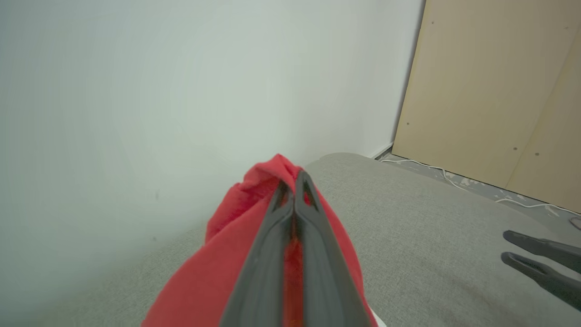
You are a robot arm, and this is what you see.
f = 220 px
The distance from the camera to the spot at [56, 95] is 10.5 in.
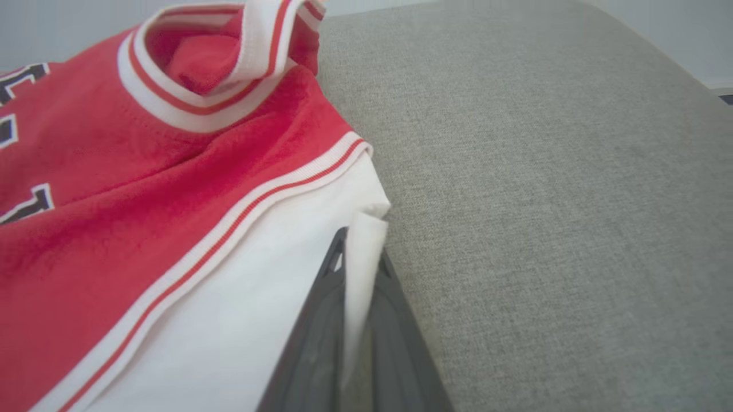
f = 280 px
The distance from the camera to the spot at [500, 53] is 7.3 in.
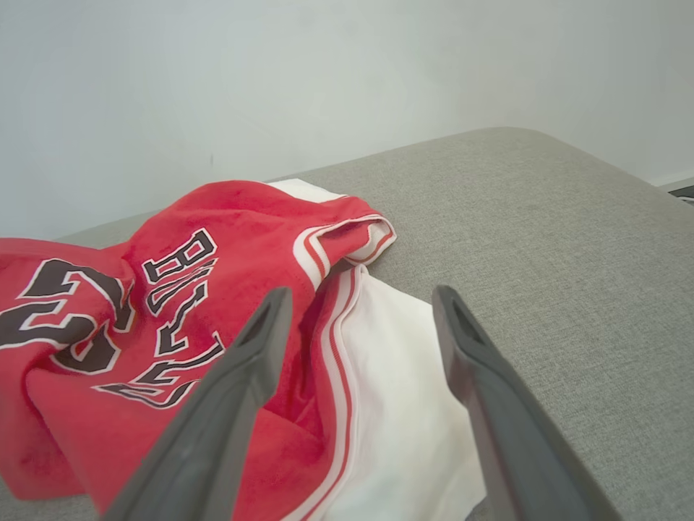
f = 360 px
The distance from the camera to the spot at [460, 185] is 12.2 in.
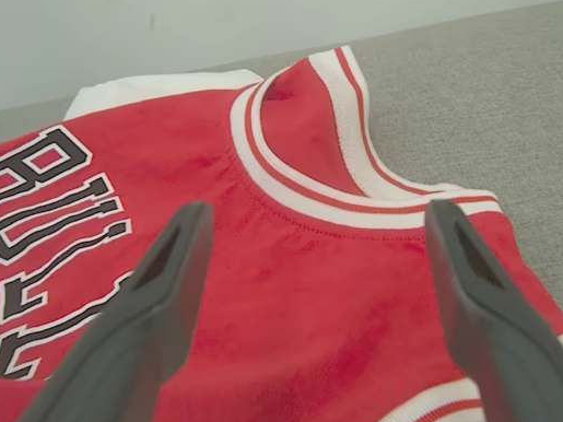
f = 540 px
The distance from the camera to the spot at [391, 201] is 8.3 in.
